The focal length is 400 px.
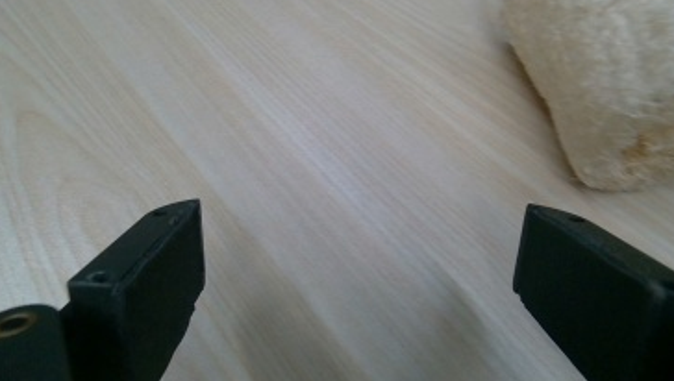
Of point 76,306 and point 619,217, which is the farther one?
point 619,217

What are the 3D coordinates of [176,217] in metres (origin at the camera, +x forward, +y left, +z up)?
(0.080, 0.033, -0.005)

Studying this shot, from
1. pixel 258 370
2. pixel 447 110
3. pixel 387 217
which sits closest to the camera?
pixel 258 370

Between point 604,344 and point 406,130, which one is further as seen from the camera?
point 406,130

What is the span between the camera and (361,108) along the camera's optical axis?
15.0 cm

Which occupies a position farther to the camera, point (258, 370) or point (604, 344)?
point (258, 370)

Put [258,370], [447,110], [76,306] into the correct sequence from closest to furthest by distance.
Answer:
[76,306] → [258,370] → [447,110]

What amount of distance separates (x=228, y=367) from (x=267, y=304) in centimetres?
1.9

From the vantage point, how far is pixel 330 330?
113 mm

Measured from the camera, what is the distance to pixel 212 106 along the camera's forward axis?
14.7 centimetres

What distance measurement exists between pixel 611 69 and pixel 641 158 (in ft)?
0.098

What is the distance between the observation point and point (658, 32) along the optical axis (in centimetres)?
9.9

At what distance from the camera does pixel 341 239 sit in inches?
4.95

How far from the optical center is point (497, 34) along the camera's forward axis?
0.172 m

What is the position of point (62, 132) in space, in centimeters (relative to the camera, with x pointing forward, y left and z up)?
(13.9, 9.9, 2.1)

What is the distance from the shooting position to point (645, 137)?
0.356ft

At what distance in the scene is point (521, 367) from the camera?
11.1 centimetres

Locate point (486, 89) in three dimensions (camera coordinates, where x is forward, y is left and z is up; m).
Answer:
(0.157, -0.057, 0.039)

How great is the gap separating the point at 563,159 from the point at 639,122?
43 mm

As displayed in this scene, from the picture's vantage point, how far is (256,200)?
0.428ft

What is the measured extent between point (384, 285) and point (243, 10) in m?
0.131

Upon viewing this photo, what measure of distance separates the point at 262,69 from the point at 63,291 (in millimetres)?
102

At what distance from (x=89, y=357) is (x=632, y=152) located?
136 mm
